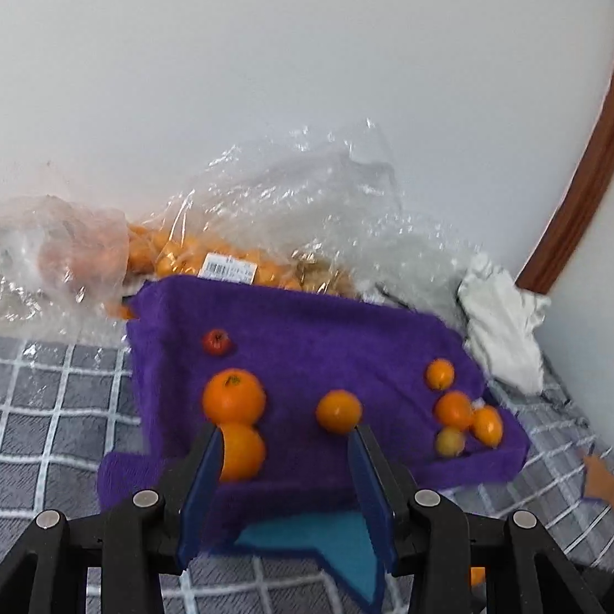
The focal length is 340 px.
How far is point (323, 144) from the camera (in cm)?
37.1
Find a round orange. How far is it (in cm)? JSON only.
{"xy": [234, 396], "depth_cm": 21.8}
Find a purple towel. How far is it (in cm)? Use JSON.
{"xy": [305, 345], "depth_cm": 33.4}
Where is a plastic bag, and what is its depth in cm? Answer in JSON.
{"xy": [41, 268], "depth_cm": 23.0}
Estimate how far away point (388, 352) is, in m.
0.368
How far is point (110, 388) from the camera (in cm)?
22.4
